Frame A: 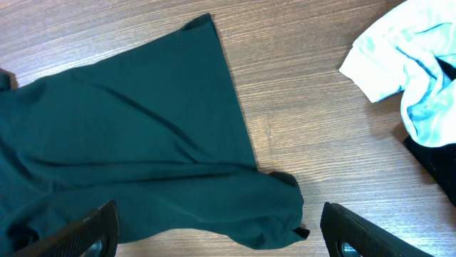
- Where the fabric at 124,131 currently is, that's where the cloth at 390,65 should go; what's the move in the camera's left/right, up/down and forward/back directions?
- 0.337 m to the left, then 0.075 m down, then 0.097 m forward.
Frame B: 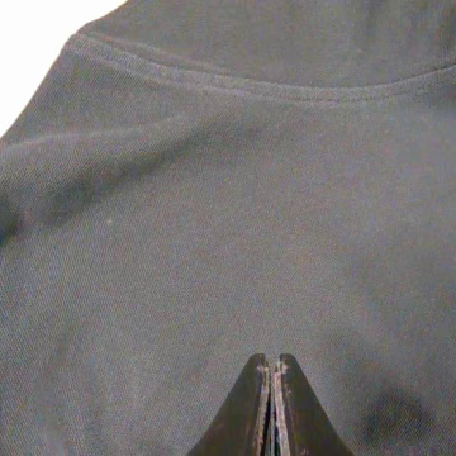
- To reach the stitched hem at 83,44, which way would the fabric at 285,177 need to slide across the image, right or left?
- Left.
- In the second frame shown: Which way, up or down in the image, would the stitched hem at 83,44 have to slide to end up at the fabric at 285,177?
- Down.
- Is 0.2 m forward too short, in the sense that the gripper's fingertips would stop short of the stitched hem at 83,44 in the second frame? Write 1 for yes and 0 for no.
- 0
